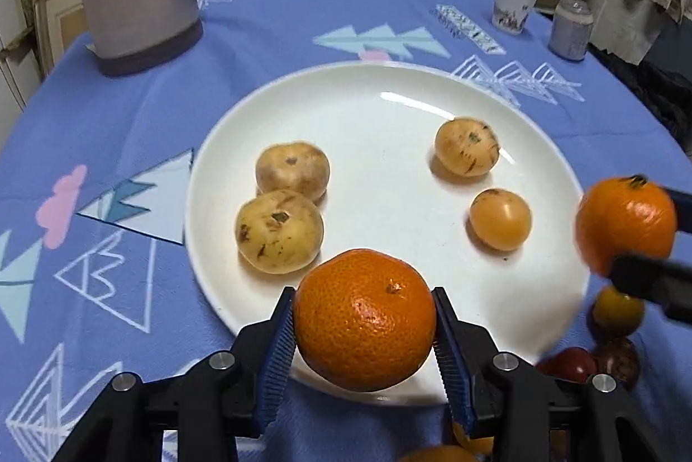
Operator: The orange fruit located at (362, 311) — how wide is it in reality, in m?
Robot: 0.043
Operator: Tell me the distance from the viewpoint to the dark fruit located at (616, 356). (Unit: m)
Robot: 0.149
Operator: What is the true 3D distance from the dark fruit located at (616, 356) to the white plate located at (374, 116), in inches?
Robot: 9.7
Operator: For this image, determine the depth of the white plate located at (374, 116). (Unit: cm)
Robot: 27.2
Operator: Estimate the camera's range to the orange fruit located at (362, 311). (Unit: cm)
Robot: 9.1
